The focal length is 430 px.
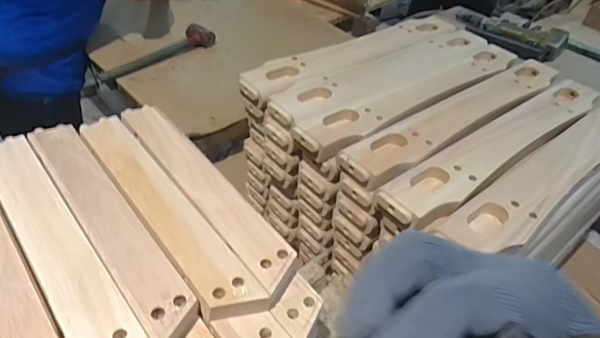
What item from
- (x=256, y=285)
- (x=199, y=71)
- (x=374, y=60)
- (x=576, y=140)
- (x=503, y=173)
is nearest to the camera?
(x=256, y=285)

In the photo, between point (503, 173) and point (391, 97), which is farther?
point (391, 97)

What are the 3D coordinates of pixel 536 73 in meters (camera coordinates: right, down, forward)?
(0.435, -0.176, 0.797)

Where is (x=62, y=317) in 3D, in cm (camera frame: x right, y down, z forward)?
(-17.3, 10.8, 31.5)

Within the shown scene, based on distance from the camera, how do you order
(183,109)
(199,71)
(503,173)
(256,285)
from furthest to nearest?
(199,71), (183,109), (503,173), (256,285)

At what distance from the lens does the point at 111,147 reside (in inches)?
18.12

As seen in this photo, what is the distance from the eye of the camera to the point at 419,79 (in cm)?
72.4

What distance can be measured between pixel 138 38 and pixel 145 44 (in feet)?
0.141

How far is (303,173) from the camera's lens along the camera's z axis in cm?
60.8

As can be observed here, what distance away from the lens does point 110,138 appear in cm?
47.3

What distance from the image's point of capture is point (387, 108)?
2.065 feet

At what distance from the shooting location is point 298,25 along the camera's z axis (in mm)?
1374

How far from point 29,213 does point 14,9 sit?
0.795 meters

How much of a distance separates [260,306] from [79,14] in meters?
0.979

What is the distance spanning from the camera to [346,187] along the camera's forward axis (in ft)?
1.821

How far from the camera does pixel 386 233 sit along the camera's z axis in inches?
20.85

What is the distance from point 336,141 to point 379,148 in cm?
5.7

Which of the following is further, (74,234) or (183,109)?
(183,109)

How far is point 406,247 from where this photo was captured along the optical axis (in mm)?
168

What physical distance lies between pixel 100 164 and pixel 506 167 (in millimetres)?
486

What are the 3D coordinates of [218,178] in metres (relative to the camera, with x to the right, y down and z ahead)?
(-0.084, 0.010, 0.441)

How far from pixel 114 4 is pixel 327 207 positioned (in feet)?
3.711

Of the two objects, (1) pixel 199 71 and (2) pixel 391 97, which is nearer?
(2) pixel 391 97
